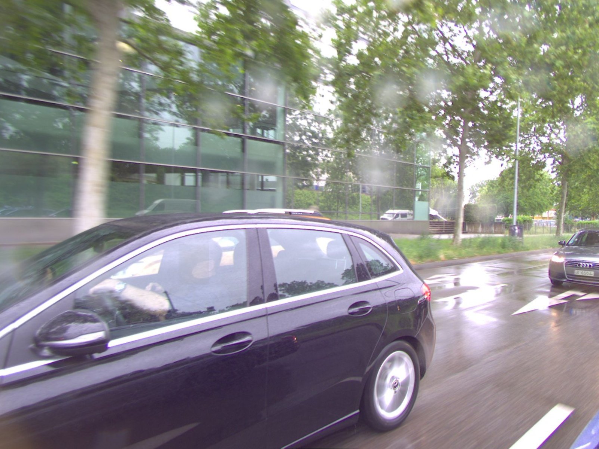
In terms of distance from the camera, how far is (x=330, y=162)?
38435mm

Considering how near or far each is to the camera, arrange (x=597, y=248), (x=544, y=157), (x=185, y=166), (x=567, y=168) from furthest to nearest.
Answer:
(x=544, y=157) > (x=567, y=168) > (x=185, y=166) > (x=597, y=248)

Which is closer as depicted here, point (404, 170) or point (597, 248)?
point (597, 248)

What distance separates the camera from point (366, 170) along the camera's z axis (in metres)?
34.5

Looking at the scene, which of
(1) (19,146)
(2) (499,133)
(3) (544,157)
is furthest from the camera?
(3) (544,157)

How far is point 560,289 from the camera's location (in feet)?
26.7

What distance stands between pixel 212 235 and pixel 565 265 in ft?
29.5

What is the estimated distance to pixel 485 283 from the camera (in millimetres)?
8724

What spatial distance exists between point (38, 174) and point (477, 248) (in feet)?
58.8

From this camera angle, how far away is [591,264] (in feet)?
25.5

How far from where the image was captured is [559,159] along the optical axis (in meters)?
24.7

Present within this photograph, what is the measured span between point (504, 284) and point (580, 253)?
5.66 feet

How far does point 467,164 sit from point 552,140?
7.60 metres

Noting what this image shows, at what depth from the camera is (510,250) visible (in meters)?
16.2

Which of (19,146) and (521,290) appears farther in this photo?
(19,146)

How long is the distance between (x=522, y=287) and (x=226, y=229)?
8386mm

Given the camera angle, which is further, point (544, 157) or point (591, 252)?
point (544, 157)

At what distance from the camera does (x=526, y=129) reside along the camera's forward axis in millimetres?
24749

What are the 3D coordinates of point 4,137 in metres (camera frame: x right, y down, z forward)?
(-10.87, -3.09, 14.29)

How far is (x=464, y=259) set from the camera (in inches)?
531

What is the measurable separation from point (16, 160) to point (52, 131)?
1.63m

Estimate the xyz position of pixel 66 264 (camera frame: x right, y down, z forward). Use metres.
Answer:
(-1.64, 0.27, 2.71)

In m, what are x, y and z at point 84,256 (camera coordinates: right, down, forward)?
(-1.54, 0.22, 2.77)
